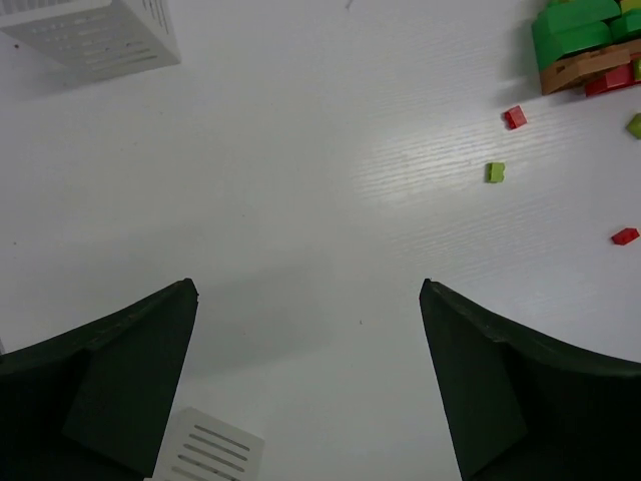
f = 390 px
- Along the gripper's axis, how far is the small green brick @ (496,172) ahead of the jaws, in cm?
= 16.6
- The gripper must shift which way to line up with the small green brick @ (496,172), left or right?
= right
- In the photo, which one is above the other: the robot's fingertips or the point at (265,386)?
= the robot's fingertips
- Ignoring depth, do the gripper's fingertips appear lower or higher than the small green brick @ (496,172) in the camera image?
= lower
